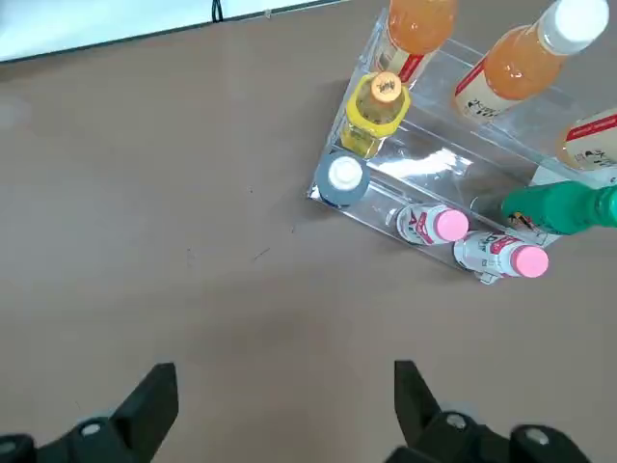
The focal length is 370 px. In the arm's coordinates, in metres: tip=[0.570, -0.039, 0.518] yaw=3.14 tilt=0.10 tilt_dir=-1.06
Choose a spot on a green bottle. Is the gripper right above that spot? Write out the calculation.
Green bottle: at (566, 207)
Going straight down, the gripper lands at: (321, 256)
Offset right in the picture ≈ 0.285 m
Offset up in the picture ≈ 0.072 m
Picture right, in the arm's axes = (cos(yaw), sin(yaw)) = (cos(3.14), sin(3.14)) = (-1.000, 0.002)
Picture up, in the arm's axes = (-sin(yaw), cos(yaw)) = (-0.002, -1.000)
Move = offset right × picture right + offset up × picture up = 0.285 × (-1.000, 0.002) + 0.072 × (-0.002, -1.000) = (-0.285, -0.071) m
New position = tip + move = (0.570, -0.039) + (-0.285, -0.071) = (0.285, -0.110) m
Length of the move = √((-0.285)² + (-0.071)²) = 0.294 m
Lined up (within 0.02 m)? 0.294 ≥ 0.02, so no
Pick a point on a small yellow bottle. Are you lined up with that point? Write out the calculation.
Small yellow bottle: at (378, 105)
Going straight down, the gripper lands at: (321, 256)
Offset right in the picture ≈ 0.065 m
Offset up in the picture ≈ 0.170 m
Picture right, in the arm's axes = (cos(yaw), sin(yaw)) = (cos(3.14), sin(3.14)) = (-1.000, 0.002)
Picture up, in the arm's axes = (-sin(yaw), cos(yaw)) = (-0.002, -1.000)
Move = offset right × picture right + offset up × picture up = 0.065 × (-1.000, 0.002) + 0.170 × (-0.002, -1.000) = (-0.065, -0.170) m
New position = tip + move = (0.570, -0.039) + (-0.065, -0.170) = (0.505, -0.209) m
Length of the move = √((-0.065)² + (-0.170)²) = 0.182 m
Lined up (within 0.02 m)? 0.182 ≥ 0.02, so no
